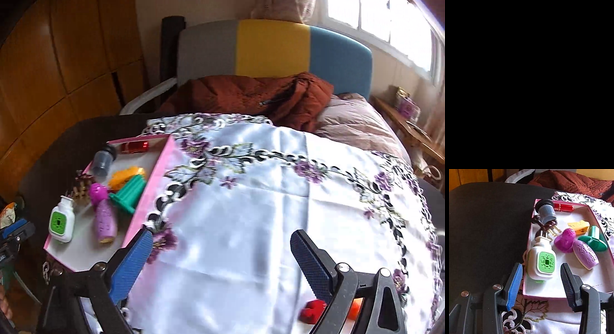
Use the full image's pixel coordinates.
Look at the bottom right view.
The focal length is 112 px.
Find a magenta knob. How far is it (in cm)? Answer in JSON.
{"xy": [565, 240], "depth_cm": 23.9}
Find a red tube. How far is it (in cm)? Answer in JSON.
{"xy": [564, 207], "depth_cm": 34.6}
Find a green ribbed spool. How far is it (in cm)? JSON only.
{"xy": [593, 240], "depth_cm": 23.3}
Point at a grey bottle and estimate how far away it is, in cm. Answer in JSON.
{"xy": [546, 211], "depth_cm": 28.3}
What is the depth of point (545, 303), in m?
0.168
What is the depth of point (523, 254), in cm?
23.9
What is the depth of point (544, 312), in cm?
15.5
